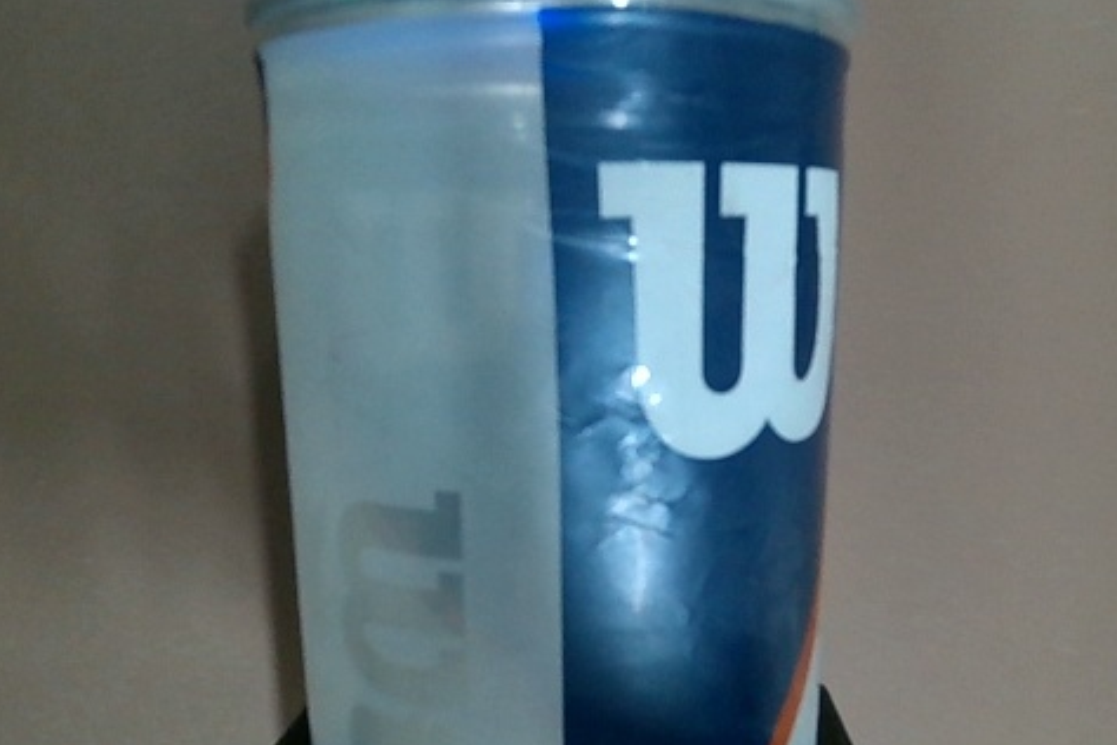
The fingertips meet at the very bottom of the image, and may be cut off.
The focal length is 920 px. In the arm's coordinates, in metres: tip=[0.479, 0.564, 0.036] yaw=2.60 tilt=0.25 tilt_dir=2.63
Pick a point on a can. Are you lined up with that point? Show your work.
Can: at (557, 390)
Spot straight below the gripper: (572, 724)
Gap right in the image ≈ -0.011 m
Gap up in the image ≈ 0.065 m
Image right, in the arm's axes = (cos(yaw), sin(yaw)) = (cos(2.60), sin(2.60)) = (-0.857, 0.516)
Image up, in the arm's axes = (-sin(yaw), cos(yaw)) = (-0.516, -0.857)
Move = gap right × image right + gap up × image up = -0.011 × (-0.857, 0.516) + 0.065 × (-0.516, -0.857) = (-0.024, -0.061) m
Goal = tip + move = (0.479, 0.564) + (-0.024, -0.061) = (0.455, 0.503) m
Length of the move = √((-0.024)² + (-0.061)²) = 0.066 m
Lined up (within 0.02 m)? 0.066 ≥ 0.02, so no
